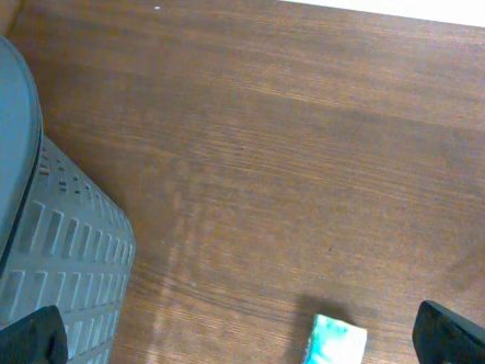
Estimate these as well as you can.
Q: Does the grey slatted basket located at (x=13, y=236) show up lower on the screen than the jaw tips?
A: No.
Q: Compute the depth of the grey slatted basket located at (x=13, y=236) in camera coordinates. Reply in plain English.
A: In this image, the depth of the grey slatted basket located at (x=13, y=236) is roughly 6.1 inches.
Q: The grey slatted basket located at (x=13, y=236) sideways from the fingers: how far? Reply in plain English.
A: Compared with the fingertips, the grey slatted basket located at (x=13, y=236) sits off to the side by 3.9 inches left.
